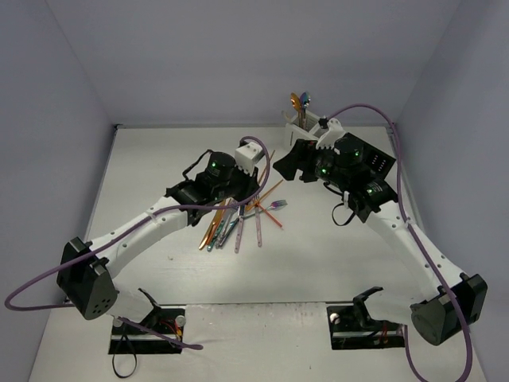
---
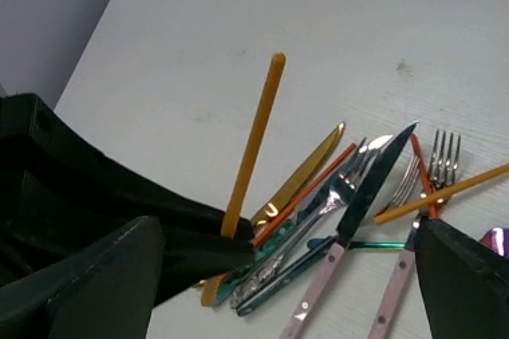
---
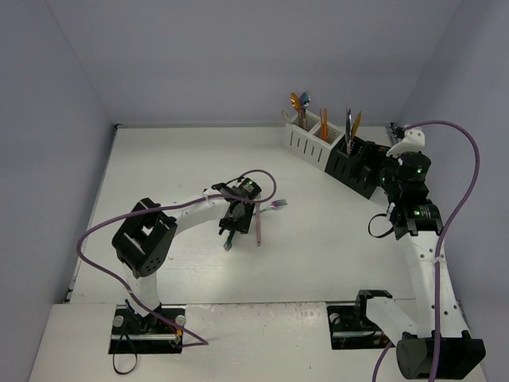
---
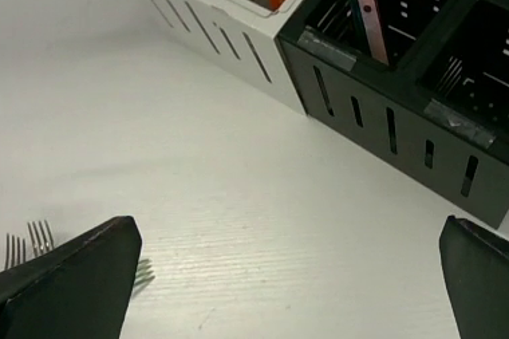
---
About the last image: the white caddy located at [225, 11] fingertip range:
0.273 m
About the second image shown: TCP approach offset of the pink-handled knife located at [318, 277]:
0.132 m
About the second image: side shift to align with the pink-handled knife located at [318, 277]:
right by 0.026 m
